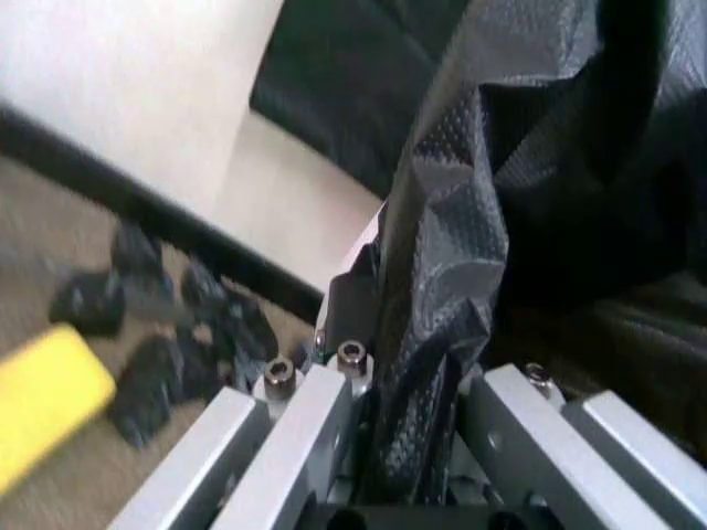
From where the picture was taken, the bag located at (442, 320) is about 83 mm away.
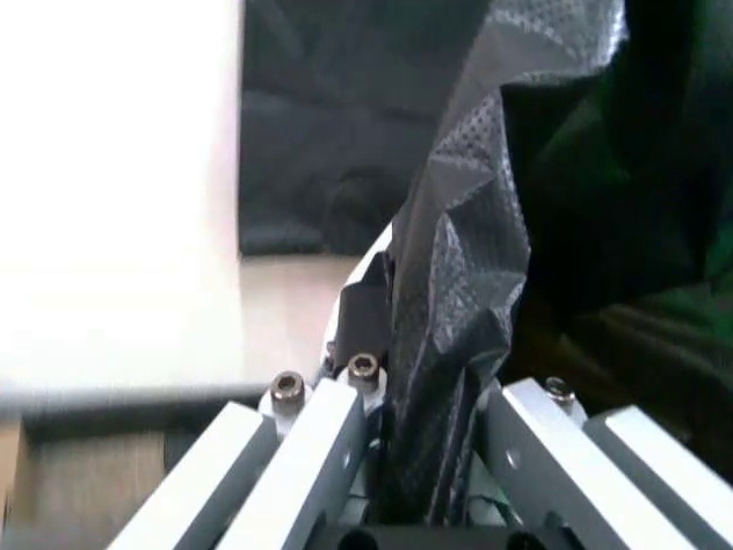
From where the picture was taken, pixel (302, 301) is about 439 mm away.
